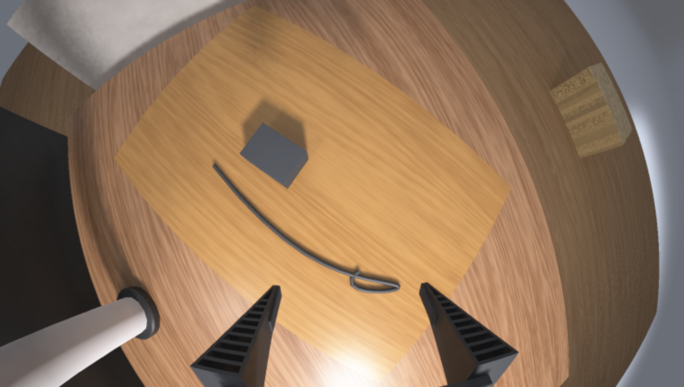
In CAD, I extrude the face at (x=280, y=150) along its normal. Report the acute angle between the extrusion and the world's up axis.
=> 0 deg
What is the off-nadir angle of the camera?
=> 8 deg
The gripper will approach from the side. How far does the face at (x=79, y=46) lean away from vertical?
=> 0 deg
